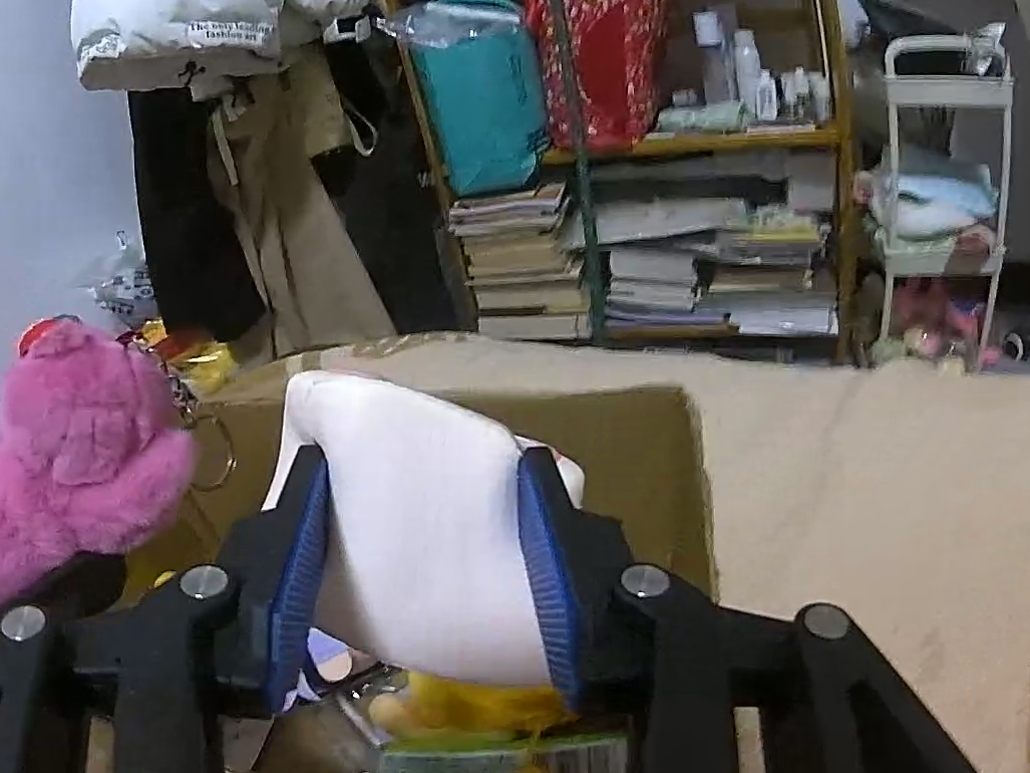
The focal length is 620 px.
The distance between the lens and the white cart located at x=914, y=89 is 53.9 centimeters.
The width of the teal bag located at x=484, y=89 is 17.8 centimeters.
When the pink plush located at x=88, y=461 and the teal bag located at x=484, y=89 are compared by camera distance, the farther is the teal bag.
